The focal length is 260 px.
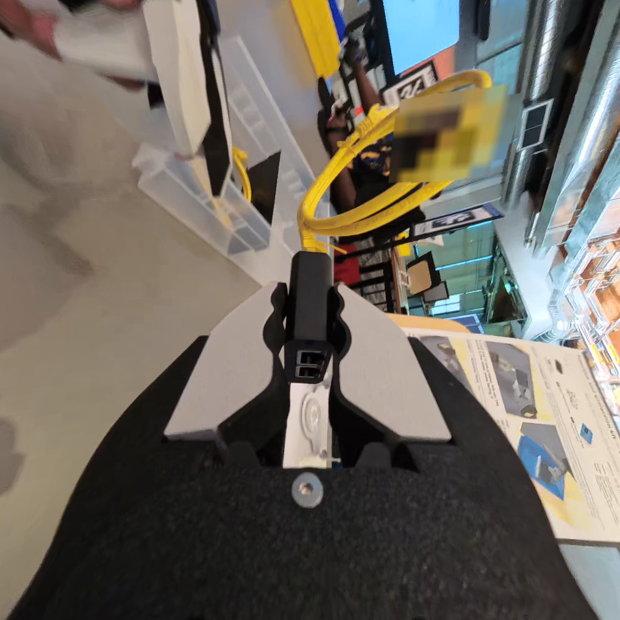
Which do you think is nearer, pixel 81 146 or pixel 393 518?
pixel 393 518

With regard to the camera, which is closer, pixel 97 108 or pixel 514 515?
pixel 514 515

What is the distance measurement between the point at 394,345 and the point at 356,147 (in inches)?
4.37

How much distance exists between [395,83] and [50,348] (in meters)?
2.015

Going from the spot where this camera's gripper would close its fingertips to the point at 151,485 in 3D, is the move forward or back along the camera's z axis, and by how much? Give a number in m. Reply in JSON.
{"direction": "back", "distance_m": 0.090}

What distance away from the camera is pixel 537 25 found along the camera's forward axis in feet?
10.603

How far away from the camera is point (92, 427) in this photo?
206mm

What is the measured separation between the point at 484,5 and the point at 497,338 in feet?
12.543

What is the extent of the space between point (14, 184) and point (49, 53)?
101 mm

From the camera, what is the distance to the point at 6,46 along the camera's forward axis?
0.649ft

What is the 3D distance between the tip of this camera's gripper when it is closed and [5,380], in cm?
20.7

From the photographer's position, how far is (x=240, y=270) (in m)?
0.404

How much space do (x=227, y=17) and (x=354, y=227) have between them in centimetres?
68.4

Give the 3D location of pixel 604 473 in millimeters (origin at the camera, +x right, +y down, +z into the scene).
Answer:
(433, 241, 383)

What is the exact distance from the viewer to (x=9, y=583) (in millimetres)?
156

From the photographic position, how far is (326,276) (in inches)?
4.86

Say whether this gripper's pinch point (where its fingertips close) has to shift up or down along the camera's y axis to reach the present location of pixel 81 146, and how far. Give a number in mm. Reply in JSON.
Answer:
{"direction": "up", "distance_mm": 137}

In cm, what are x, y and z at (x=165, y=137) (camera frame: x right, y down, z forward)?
(-9.9, -11.8, 17.8)

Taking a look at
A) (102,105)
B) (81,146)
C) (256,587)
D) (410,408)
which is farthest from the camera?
(102,105)

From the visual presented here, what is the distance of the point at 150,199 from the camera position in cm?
28.7

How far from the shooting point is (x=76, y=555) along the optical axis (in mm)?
44

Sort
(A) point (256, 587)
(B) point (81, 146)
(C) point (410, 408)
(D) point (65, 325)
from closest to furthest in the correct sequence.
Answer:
(A) point (256, 587) < (C) point (410, 408) < (D) point (65, 325) < (B) point (81, 146)

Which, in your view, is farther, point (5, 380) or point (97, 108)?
point (97, 108)

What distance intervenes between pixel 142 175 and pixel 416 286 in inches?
112.96

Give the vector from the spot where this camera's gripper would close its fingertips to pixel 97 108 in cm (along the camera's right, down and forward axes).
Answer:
(-20.5, -18.3, 10.8)

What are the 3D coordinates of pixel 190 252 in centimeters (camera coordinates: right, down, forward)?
(-14.9, -7.1, 32.4)

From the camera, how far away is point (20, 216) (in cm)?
18.9
